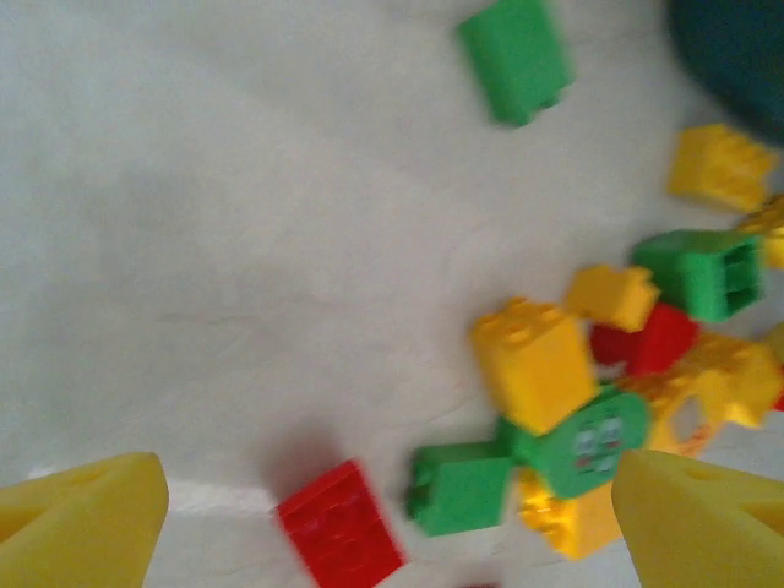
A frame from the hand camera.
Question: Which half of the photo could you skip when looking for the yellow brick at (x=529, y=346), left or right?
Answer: Left

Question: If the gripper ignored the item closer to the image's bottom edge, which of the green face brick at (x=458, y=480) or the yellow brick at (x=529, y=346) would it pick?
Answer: The yellow brick

